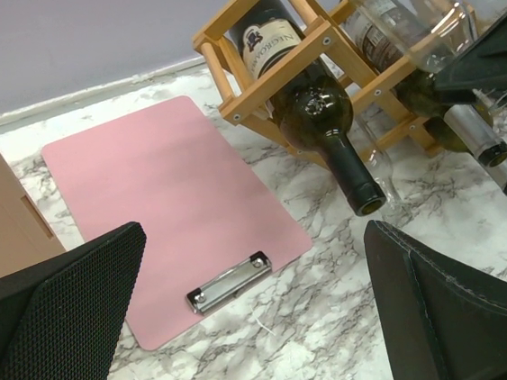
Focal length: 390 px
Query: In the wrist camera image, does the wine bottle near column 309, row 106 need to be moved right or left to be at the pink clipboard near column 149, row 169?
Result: left
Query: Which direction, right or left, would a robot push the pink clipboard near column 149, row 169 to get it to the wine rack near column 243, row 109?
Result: right
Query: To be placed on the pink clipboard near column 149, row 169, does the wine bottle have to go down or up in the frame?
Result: down
